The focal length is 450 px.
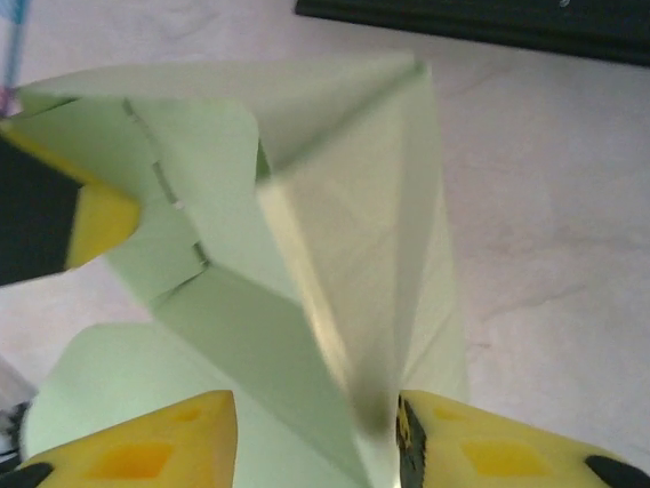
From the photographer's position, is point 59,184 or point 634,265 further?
point 634,265

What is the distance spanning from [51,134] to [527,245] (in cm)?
25.7

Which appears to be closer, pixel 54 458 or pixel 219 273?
pixel 54 458

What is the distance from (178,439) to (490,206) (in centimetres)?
26.0

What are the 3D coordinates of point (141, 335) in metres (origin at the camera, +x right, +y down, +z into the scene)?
(-0.089, 0.044, 0.214)

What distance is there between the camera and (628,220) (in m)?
0.254

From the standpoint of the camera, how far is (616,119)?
0.842 feet

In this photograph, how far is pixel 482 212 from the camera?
291 mm

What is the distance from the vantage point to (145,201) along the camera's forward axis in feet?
0.659

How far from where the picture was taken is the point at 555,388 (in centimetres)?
27.2

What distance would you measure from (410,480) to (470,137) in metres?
0.252

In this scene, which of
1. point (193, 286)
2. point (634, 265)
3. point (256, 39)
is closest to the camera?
point (193, 286)

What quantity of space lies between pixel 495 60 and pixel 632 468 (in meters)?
0.276

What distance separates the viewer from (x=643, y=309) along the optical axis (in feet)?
0.824

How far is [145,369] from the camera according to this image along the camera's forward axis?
20.3 cm

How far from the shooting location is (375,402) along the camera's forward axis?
9.3 cm

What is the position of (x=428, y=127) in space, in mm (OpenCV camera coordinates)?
(19, -22, 84)

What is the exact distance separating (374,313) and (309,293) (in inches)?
0.78

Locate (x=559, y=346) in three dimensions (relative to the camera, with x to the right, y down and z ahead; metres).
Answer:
(0.139, 0.061, 0.271)

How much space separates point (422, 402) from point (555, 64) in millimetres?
261

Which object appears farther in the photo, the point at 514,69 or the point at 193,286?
the point at 514,69

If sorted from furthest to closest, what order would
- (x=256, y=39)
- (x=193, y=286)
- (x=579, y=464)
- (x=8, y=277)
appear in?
(x=256, y=39)
(x=193, y=286)
(x=8, y=277)
(x=579, y=464)

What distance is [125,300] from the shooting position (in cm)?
45.5
